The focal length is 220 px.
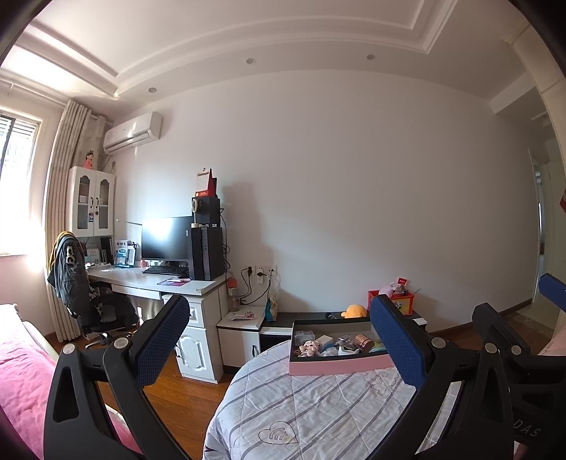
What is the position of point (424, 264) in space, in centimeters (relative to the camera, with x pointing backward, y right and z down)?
(-152.7, 123.8, 26.8)

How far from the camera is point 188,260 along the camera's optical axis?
4.645 ft

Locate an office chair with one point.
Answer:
(88, 300)

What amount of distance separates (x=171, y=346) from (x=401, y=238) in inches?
71.13

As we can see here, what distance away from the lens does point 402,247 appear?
61.31 inches

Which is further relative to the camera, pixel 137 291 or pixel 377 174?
pixel 377 174

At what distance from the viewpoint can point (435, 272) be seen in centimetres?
151.1

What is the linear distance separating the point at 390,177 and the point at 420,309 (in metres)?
1.174

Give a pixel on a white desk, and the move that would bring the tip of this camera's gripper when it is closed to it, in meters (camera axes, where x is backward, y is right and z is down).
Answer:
[155,286], offset (-1.112, -0.804, 0.321)

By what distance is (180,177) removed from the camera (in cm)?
181.2

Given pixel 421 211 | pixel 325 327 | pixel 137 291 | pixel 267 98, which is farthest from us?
pixel 267 98

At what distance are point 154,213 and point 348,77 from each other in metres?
2.275

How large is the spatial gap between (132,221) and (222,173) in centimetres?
112.5

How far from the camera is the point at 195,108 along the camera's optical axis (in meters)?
1.807

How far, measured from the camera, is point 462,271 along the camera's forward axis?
4.808 ft

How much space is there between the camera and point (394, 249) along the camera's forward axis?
1566mm

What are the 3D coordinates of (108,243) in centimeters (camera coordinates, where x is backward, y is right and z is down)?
(-188.7, -188.2, 12.1)

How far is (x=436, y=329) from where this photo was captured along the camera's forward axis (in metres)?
1.498

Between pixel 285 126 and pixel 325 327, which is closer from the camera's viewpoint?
pixel 325 327
